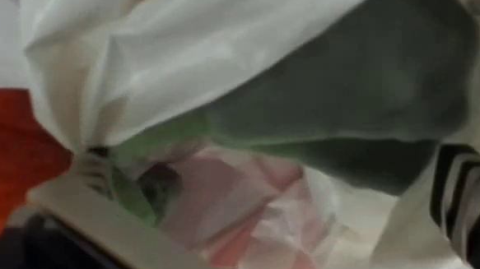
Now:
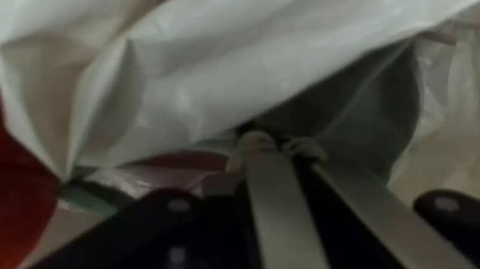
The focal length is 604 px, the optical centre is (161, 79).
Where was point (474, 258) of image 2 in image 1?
on the gripper
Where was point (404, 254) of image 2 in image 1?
on the gripper
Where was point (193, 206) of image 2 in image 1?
on the gripper
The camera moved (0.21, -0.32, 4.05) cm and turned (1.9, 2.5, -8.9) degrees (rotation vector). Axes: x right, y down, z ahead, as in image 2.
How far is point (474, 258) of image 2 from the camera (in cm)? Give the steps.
In image 1: it moves with the camera, so can't triangulate
Depth by eye ~ 11.3 cm
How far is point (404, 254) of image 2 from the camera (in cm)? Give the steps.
In image 1: it moves with the camera, so can't triangulate
Depth by eye ~ 9.8 cm
